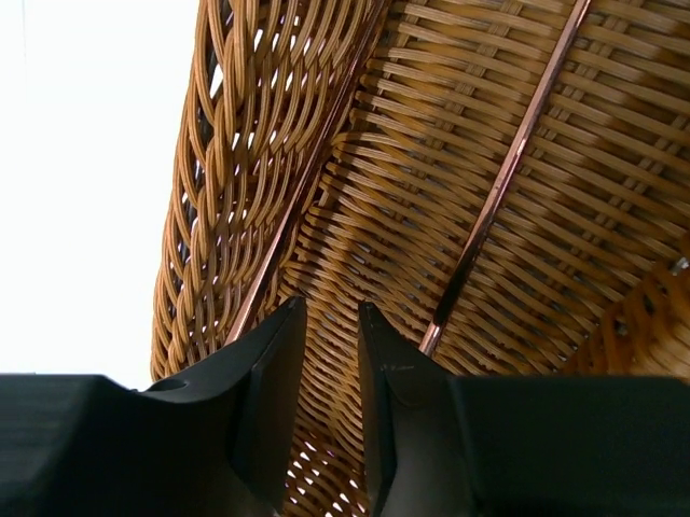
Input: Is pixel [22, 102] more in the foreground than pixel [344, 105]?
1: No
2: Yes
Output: 1
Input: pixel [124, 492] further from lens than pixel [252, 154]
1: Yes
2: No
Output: 2
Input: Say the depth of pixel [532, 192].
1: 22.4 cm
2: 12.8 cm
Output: 2
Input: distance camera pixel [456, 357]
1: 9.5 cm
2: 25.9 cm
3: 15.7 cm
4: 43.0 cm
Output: 3
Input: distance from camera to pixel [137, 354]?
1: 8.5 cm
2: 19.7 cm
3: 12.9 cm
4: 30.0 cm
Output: 4
